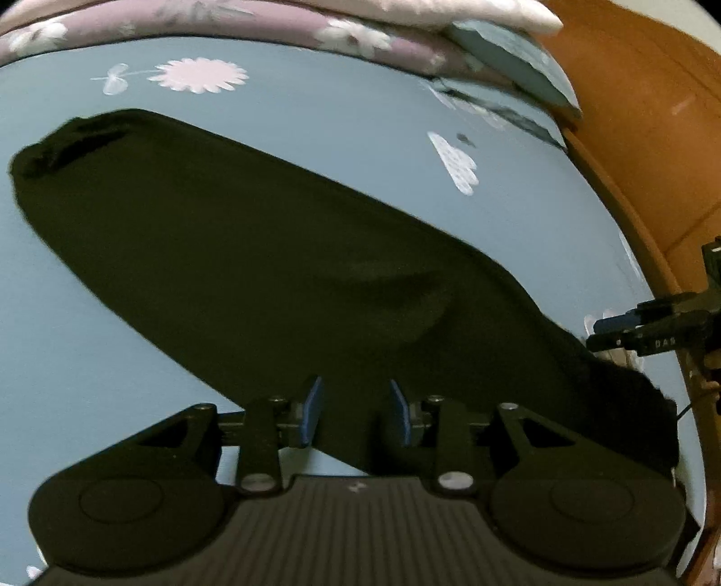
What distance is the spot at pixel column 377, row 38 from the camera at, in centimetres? 54.3 cm
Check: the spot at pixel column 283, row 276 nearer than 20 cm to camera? No
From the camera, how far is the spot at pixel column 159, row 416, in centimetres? 16.4 cm
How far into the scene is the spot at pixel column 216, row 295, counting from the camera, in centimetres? 21.5 cm
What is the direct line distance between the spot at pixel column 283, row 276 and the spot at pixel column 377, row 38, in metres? 0.616 m
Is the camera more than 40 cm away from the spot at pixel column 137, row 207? No
